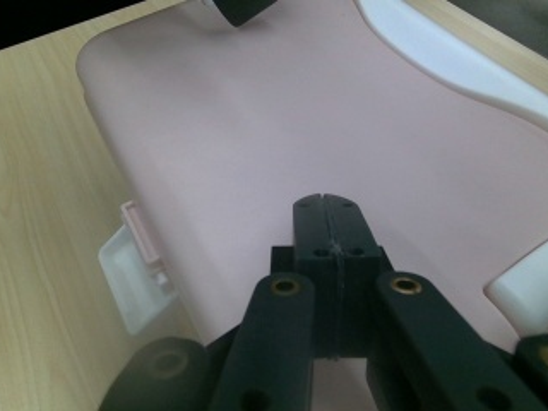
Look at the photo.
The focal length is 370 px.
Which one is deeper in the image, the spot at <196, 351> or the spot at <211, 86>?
spot at <211, 86>
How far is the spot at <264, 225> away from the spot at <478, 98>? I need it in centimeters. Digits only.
11.1
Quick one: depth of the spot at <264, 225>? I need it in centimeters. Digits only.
11.3
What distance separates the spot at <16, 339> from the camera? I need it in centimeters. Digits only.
25.6
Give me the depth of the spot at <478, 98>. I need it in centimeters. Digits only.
15.3
